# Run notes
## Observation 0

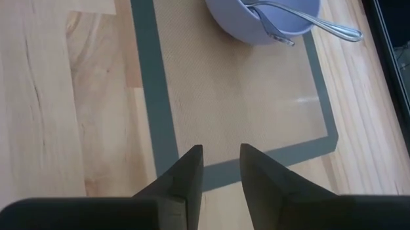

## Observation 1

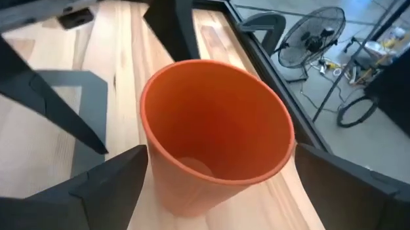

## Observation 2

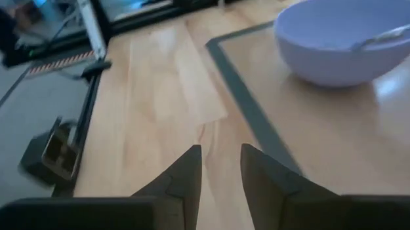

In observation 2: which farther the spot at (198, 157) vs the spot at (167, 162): the spot at (167, 162)
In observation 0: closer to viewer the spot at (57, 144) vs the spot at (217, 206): the spot at (57, 144)
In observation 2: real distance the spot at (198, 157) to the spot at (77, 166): 229 mm
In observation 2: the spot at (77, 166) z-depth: 254 mm
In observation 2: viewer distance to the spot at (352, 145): 208 mm
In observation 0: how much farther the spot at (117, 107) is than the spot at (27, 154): 37 mm
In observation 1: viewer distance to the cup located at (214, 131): 162 mm
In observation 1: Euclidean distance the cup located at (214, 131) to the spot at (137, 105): 111 mm
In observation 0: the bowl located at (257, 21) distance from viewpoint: 201 mm
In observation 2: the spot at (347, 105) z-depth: 244 mm
